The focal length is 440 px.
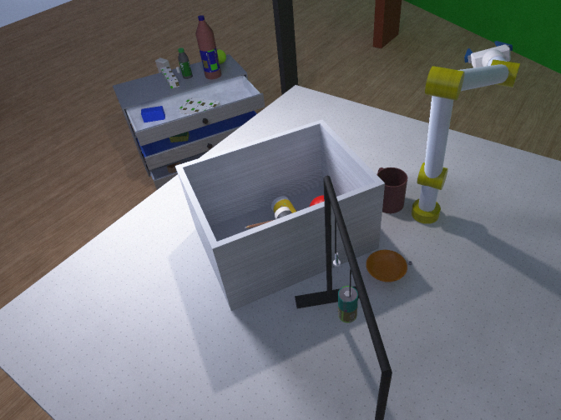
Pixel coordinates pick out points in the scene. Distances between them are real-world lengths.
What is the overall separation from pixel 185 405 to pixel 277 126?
982 millimetres

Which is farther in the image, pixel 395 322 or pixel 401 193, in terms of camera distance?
pixel 401 193

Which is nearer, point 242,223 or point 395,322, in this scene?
point 395,322

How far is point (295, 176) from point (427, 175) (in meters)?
0.364

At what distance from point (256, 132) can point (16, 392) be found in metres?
1.295

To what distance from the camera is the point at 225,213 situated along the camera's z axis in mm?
1225

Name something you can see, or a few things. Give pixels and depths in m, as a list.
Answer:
- mug [396, 192]: 1.153 m
- bowl [386, 266]: 1.072 m
- battery [347, 304]: 0.708 m

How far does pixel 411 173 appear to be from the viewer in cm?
131.8

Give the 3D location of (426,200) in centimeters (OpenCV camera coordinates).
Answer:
(37.6, -2.5, 112.6)

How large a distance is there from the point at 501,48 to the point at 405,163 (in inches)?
15.99

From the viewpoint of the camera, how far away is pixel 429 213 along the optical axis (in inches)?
45.02

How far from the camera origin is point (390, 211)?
47.23 inches

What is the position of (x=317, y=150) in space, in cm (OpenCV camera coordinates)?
(10.2, -16.5, 121.7)

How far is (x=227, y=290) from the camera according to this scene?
0.975m

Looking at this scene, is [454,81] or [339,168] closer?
[454,81]

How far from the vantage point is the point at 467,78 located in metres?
0.869

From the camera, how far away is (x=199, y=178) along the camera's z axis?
111.6 cm

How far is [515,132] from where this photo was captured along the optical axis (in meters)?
2.521
